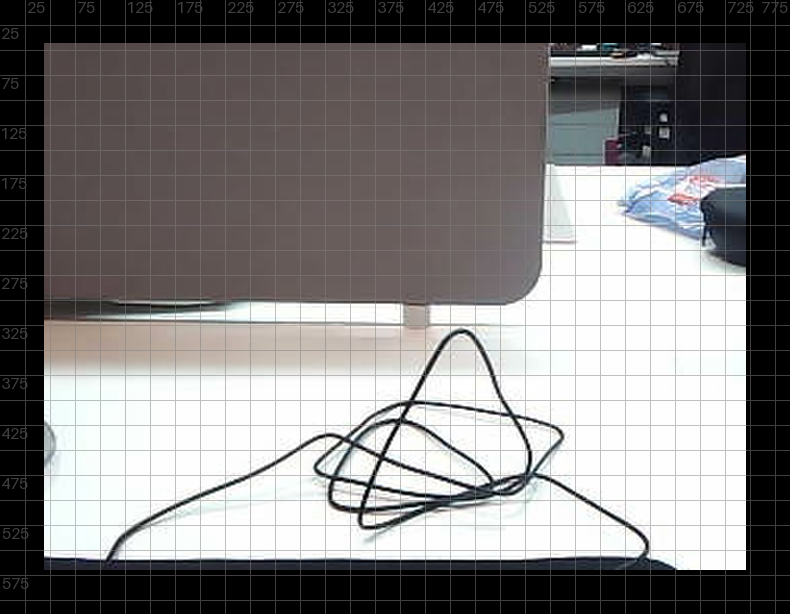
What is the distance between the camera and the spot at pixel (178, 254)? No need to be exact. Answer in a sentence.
It's about 750 mm away.
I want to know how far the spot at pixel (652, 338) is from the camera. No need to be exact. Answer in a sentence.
The spot at pixel (652, 338) sits about 717 mm away.
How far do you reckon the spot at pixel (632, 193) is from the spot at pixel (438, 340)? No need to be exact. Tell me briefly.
Estimated: 542 mm.
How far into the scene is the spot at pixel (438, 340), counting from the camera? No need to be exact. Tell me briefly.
Approximately 725 mm.
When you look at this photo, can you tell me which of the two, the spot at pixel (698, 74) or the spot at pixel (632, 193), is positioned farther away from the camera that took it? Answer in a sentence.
The spot at pixel (698, 74) is the farther one.
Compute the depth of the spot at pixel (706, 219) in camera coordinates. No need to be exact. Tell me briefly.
Looks like 939 mm.
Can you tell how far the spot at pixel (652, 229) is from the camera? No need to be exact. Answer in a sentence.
The depth is 1038 mm.
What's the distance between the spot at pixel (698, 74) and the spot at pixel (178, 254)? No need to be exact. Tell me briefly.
Just about 2711 mm.
